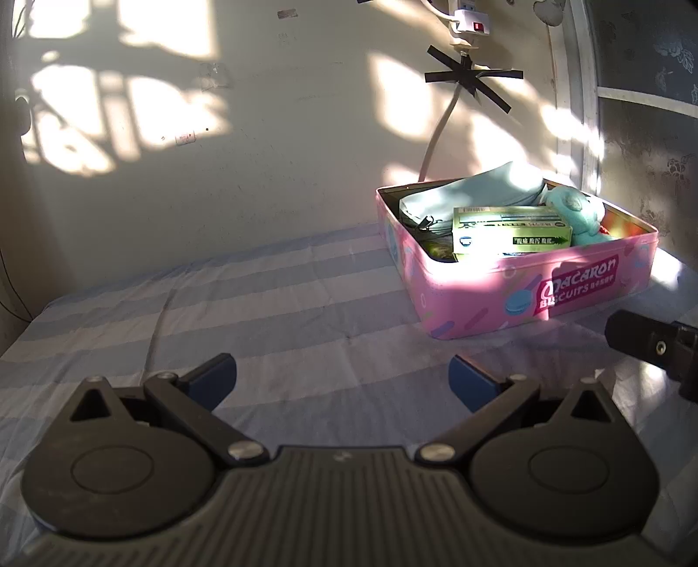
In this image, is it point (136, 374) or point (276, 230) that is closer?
point (136, 374)

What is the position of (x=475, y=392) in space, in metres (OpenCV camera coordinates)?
(0.049, 0.040, 0.107)

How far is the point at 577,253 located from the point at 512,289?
0.244 feet

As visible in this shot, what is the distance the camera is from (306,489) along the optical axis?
50mm

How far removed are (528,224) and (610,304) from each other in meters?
0.131

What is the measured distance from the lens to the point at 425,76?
479 millimetres

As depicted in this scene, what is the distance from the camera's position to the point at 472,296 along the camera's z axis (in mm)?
248

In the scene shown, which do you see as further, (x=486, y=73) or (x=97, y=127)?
(x=486, y=73)

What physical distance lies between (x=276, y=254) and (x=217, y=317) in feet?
0.571

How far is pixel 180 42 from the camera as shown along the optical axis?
372 millimetres

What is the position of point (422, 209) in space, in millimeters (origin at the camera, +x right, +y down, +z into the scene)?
(108, -98, 421)

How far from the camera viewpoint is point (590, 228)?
298 mm

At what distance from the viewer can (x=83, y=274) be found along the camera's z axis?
0.511 meters

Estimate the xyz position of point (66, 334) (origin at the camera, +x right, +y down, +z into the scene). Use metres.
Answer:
(-0.424, 0.080, 0.367)

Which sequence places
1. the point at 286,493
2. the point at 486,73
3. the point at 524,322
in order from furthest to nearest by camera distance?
the point at 486,73
the point at 524,322
the point at 286,493

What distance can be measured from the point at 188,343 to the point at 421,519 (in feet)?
1.081

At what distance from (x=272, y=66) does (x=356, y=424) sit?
508 mm

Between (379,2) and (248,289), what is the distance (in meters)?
0.519

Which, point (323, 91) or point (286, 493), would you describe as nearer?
point (286, 493)

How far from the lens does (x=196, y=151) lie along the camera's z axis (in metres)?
0.470

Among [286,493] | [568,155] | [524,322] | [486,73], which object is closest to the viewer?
[286,493]

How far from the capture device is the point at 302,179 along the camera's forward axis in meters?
0.531

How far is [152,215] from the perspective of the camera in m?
0.500
